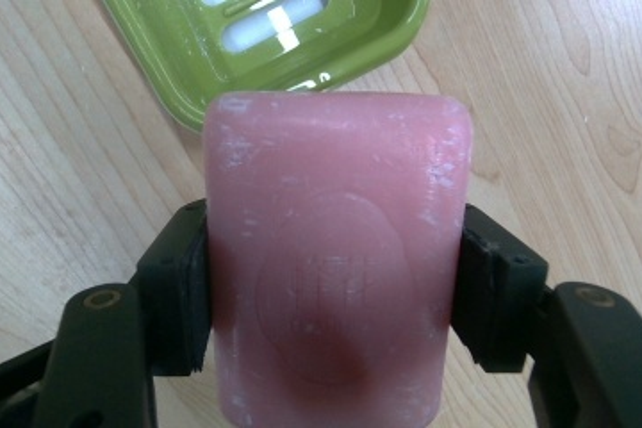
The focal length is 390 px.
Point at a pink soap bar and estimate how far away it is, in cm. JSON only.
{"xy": [337, 166], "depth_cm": 6.9}
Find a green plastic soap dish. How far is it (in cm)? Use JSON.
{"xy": [214, 47], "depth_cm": 14.4}
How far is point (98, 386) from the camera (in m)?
0.051
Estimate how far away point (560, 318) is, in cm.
6.5
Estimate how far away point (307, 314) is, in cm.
7.6
